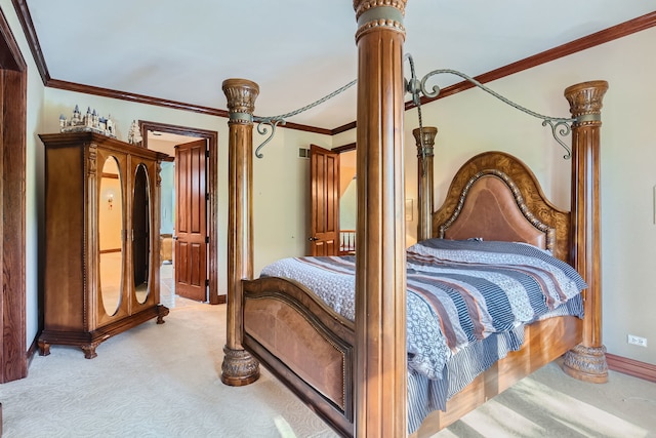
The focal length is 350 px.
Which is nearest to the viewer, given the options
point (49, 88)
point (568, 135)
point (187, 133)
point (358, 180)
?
point (358, 180)

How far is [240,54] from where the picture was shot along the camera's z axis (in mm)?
3006

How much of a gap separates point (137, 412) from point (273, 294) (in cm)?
110

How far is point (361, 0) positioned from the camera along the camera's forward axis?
46.5 inches

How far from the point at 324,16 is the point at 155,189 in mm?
2504

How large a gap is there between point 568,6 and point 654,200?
4.82ft

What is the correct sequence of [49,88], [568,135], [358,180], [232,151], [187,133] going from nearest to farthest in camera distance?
[358,180] < [232,151] < [568,135] < [49,88] < [187,133]

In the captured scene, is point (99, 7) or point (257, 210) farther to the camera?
point (257, 210)

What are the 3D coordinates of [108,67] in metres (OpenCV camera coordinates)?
(-2.09, -1.44, 3.28)

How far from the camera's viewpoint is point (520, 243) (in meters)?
2.70

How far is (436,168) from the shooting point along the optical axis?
3.89 m

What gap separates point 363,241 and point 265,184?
4006 millimetres

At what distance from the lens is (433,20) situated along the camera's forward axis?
96.8 inches

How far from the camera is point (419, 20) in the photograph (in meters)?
2.46

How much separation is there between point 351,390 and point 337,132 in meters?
4.64

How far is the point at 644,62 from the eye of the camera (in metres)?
2.49

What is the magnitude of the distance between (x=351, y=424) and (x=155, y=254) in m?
3.07

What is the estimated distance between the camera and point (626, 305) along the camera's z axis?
2557 mm

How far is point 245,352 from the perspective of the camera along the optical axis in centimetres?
240

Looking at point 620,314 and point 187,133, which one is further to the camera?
point 187,133

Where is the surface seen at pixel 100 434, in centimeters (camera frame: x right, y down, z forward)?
(-123, 116, 186)

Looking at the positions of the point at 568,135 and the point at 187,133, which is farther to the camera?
the point at 187,133

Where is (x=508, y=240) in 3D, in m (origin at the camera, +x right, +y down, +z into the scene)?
(1.57, 0.19, 2.99)
